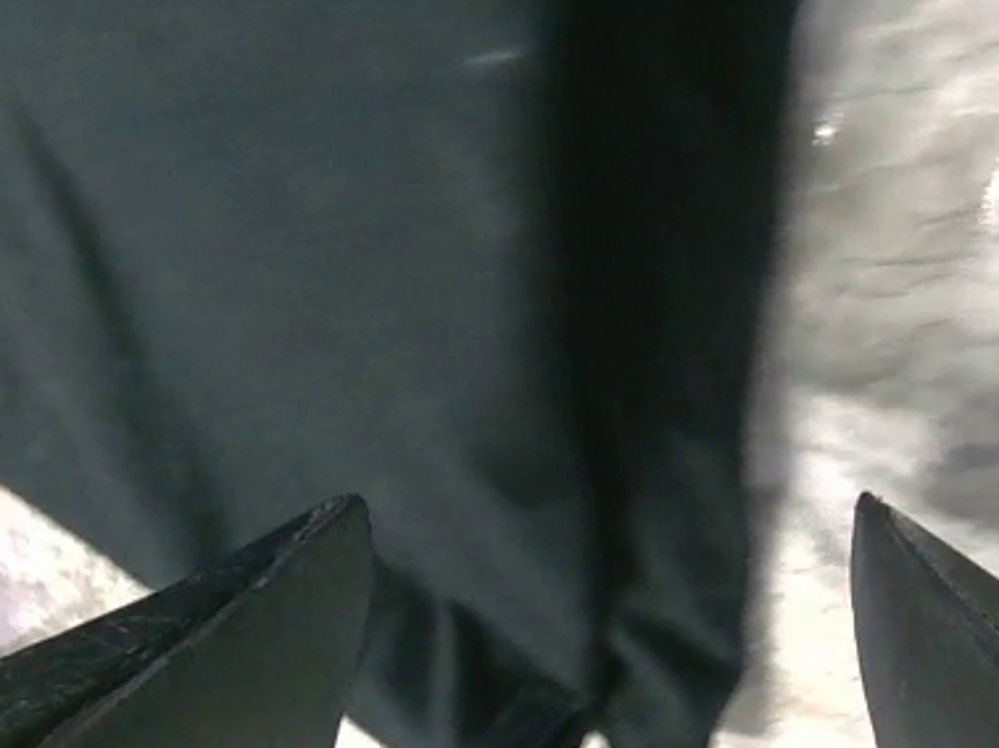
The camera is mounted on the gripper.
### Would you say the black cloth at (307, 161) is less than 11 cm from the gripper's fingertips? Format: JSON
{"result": true}

